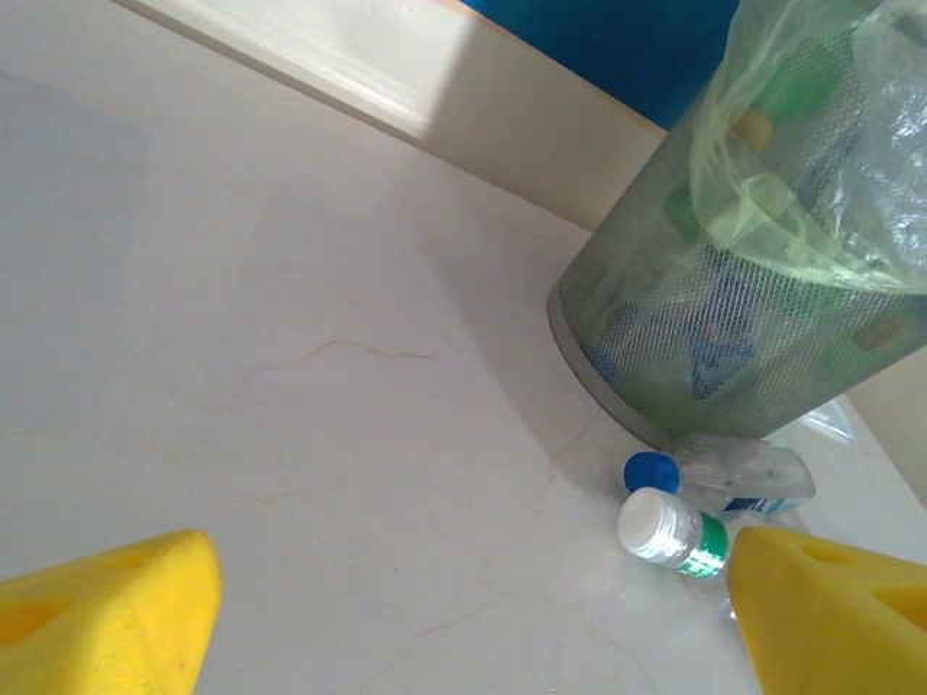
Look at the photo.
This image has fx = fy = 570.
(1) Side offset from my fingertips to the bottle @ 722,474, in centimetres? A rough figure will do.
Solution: Right: 16 centimetres.
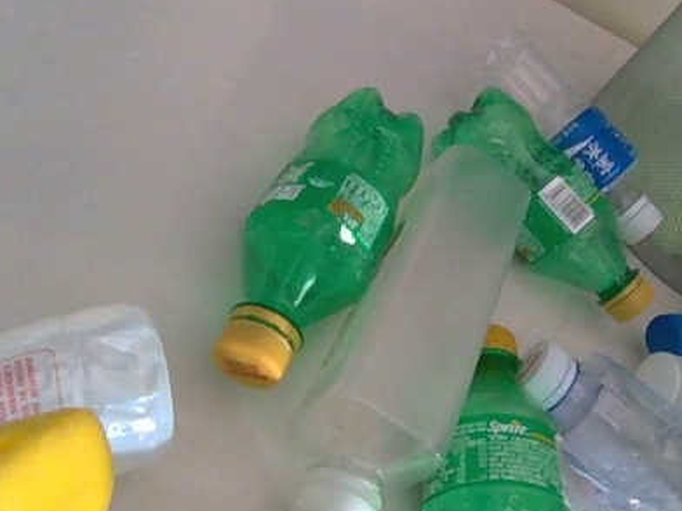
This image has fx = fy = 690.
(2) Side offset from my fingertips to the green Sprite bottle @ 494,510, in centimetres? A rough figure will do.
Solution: Right: 2 centimetres.
